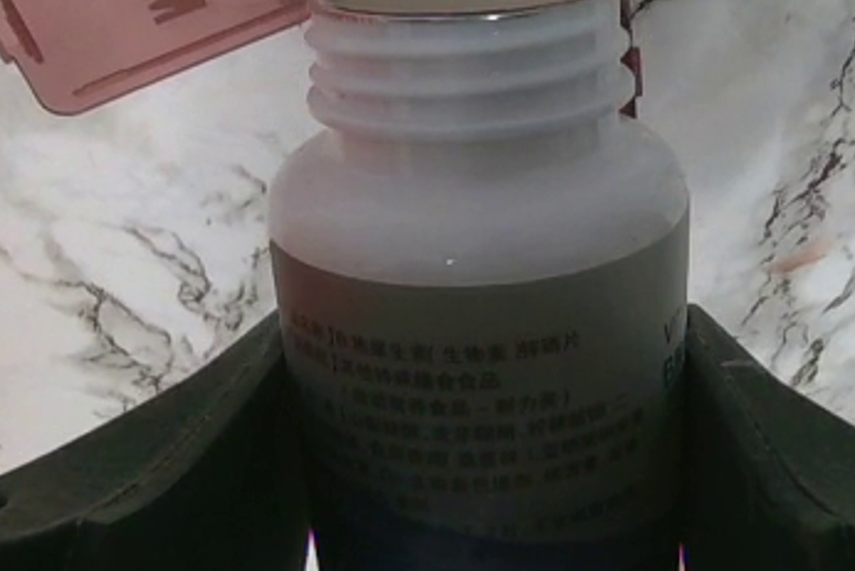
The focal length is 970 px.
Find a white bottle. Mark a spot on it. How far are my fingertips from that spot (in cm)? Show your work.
Where the fingertips would meet: pixel (501, 312), depth ~ 14.9 cm
White bottle: pixel (483, 228), depth ~ 9.4 cm
Forward = object depth - fingertip depth = 9.4 - 14.9 = -5.5 cm
Right of the fingertips ~ 0.1 cm
Down from the fingertips ~ -1.5 cm
Distance = sqrt(forward**2 + right**2 + down**2) = sqrt((-5.5)**2 + 0.1**2 + (-1.5)**2) = 5.7 cm
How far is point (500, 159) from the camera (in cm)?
9.7
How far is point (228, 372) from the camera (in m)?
0.107
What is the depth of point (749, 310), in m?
0.209
